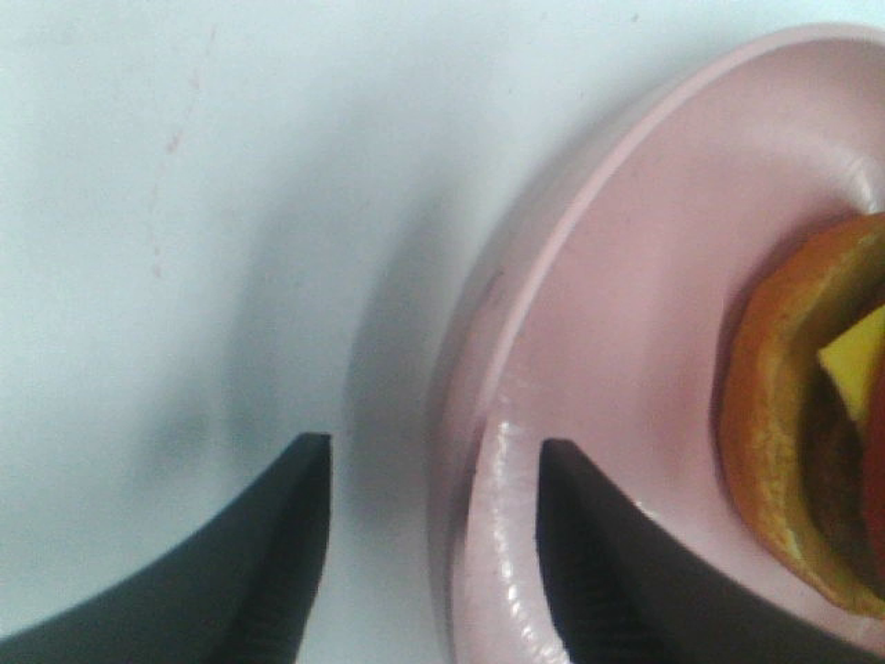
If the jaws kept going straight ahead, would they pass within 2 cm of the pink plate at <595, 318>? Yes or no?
No
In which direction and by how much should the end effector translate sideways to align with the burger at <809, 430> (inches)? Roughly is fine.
Right: 3 in
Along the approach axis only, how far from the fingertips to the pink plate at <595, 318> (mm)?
43 mm
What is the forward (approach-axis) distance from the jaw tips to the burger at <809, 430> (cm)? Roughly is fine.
4 cm
